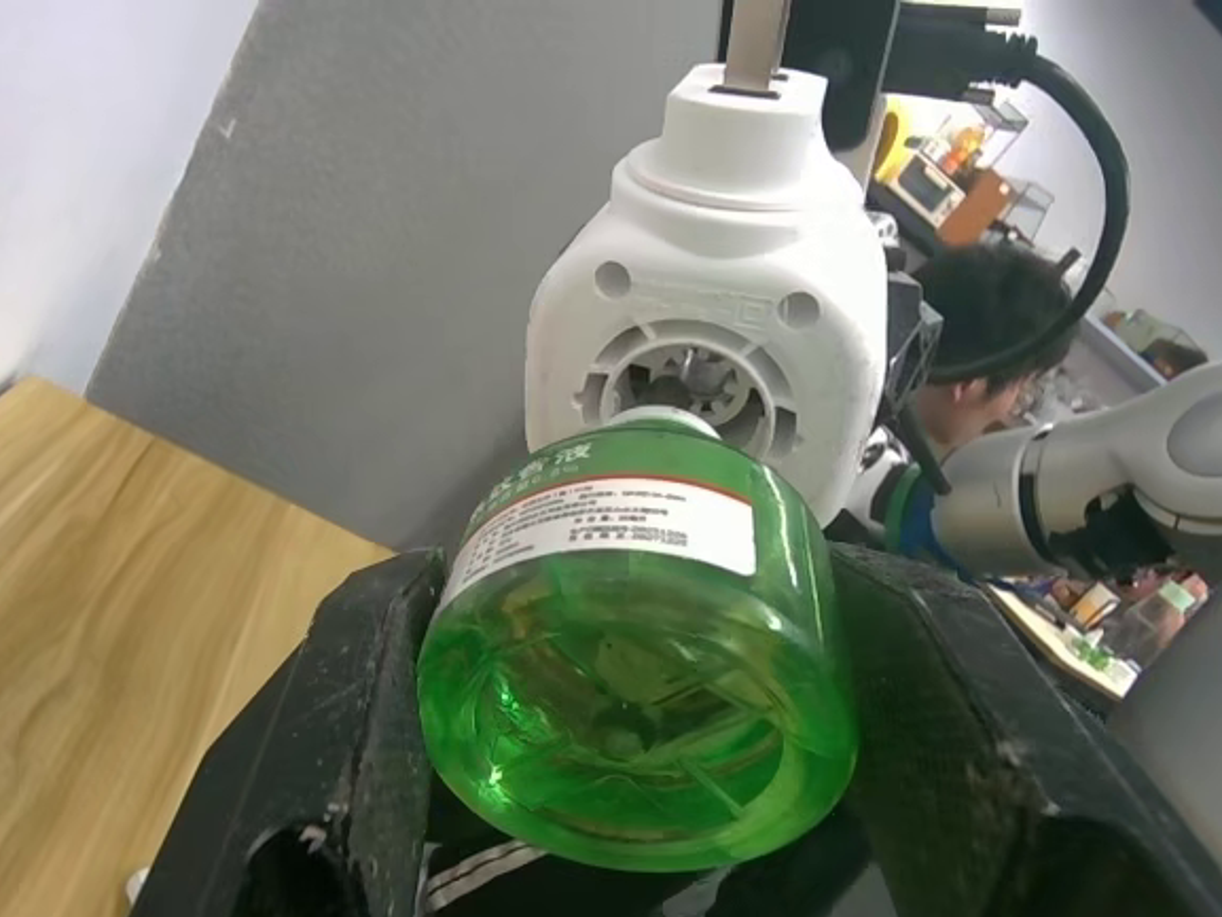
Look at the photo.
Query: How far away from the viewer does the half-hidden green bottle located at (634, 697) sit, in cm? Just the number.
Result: 8.3
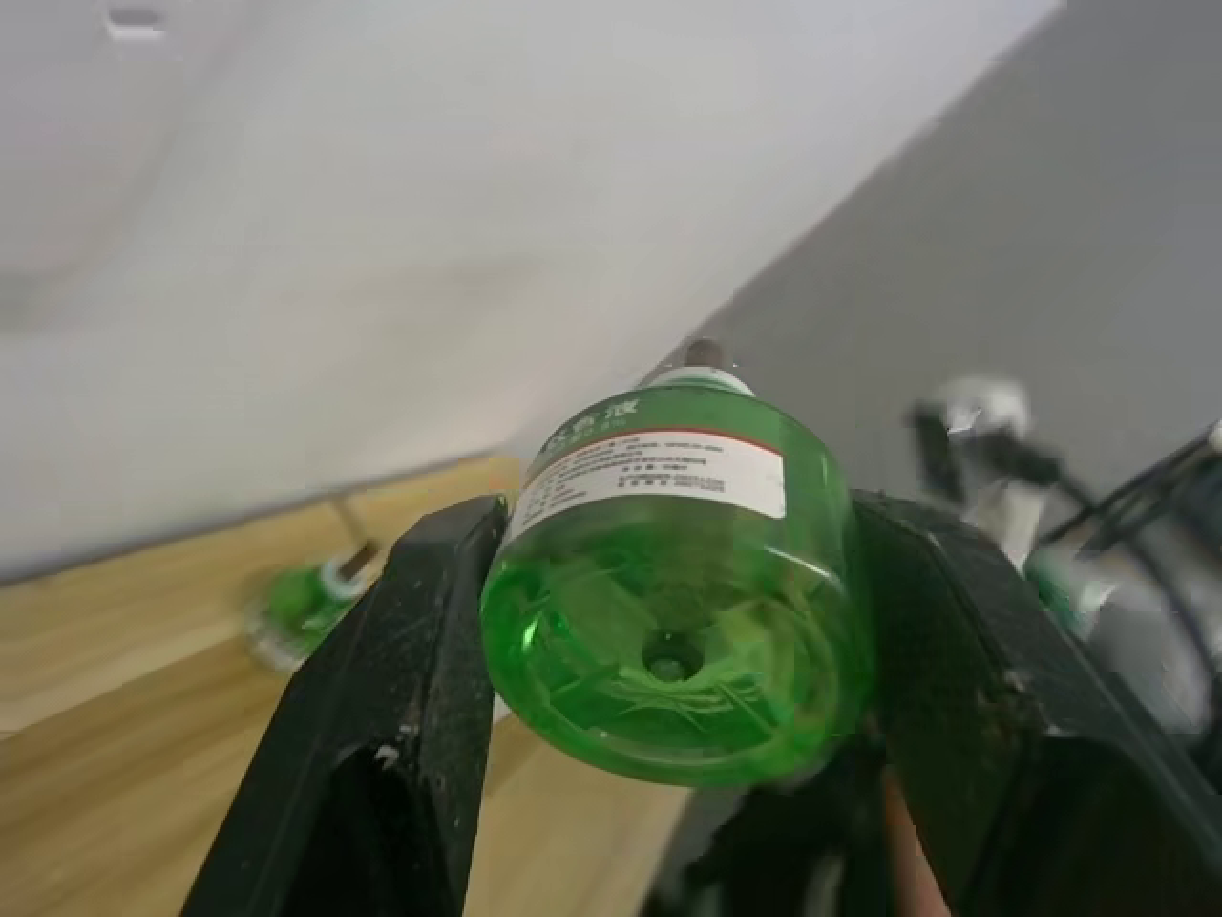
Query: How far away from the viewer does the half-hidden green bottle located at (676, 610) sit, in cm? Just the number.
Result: 7.9
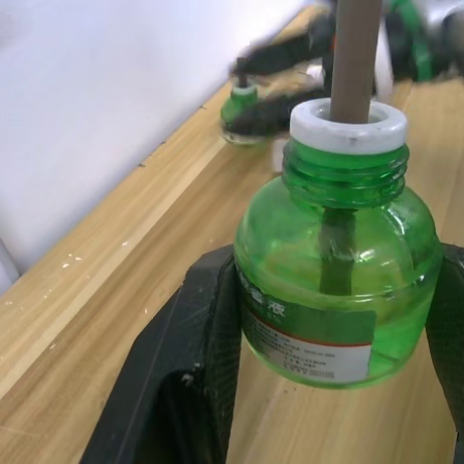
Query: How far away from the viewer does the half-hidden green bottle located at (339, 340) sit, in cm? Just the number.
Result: 7.2
